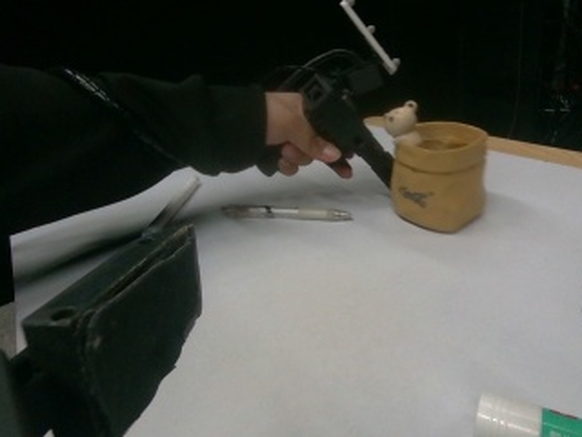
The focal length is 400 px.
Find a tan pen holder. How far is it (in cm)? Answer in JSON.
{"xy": [437, 177], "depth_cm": 32.2}
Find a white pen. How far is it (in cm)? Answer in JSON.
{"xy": [239, 212], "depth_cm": 42.2}
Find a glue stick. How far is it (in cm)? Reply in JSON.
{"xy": [510, 417], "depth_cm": 16.6}
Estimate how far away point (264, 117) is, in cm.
34.9
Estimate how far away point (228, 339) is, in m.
0.263
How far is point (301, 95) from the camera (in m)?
0.355
